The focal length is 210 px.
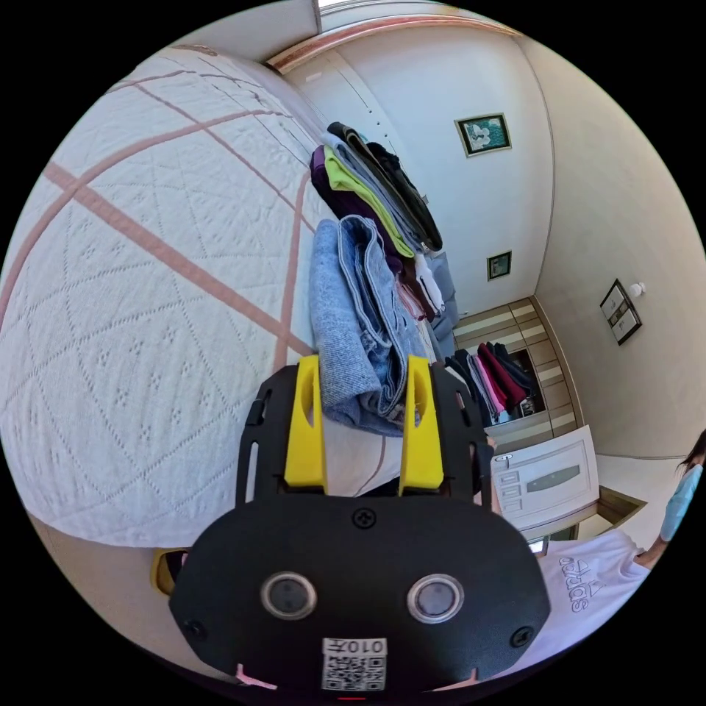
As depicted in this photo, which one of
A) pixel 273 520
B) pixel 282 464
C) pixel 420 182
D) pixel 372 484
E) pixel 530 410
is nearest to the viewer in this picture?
pixel 273 520

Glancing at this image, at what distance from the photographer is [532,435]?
2.768 meters

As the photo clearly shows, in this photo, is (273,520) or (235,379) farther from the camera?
(235,379)

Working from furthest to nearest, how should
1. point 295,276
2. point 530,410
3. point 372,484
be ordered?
point 530,410 > point 372,484 > point 295,276

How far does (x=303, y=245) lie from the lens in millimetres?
219

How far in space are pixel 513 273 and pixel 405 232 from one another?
3.679 meters

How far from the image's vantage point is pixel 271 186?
191 millimetres

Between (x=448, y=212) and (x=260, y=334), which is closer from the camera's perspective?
(x=260, y=334)

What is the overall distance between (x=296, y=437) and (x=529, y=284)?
4751 millimetres

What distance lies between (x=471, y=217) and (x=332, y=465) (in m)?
2.967

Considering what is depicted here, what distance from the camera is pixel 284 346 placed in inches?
5.95

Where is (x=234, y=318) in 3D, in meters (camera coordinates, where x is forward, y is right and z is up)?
(0.116, -0.078, 0.027)

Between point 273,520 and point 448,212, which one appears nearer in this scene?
point 273,520

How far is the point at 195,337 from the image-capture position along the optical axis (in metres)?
0.091

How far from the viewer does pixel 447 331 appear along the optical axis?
3585mm

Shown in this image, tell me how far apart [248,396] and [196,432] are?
39 mm

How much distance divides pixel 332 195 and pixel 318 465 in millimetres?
471

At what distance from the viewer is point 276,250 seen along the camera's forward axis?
0.171 metres

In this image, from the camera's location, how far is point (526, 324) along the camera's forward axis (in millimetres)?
3301

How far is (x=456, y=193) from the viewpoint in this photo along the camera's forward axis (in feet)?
5.540

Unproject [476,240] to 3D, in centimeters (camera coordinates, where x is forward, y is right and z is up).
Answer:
(227.6, 165.6, 166.2)

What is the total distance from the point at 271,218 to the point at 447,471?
25.5 centimetres

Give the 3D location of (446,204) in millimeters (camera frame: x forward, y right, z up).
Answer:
(1841, 1025, 1794)
